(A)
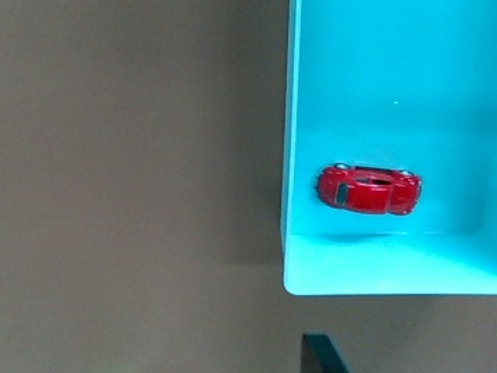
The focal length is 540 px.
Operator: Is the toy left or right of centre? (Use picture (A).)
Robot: right
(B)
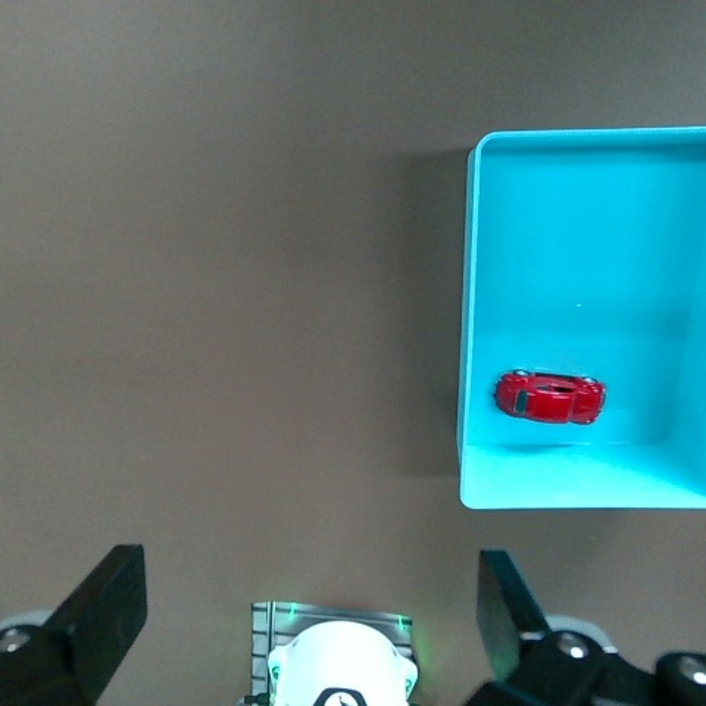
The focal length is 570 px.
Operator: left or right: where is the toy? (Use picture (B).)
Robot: right
